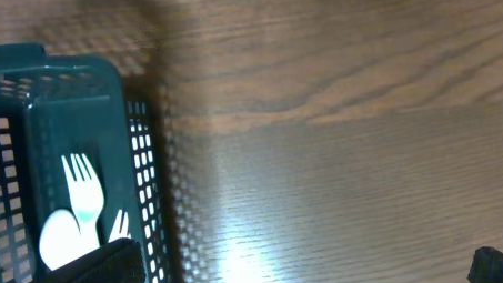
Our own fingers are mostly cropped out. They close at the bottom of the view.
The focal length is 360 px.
Query: What lateral correction lines the TCP up with the fork at 82,181 in mm? Just the number. Positive means right.
Result: -177
Query: How far is the fork at 82,181 beyond where the jaws currently end, along the gripper axis in mm? Just the number.
Result: 172
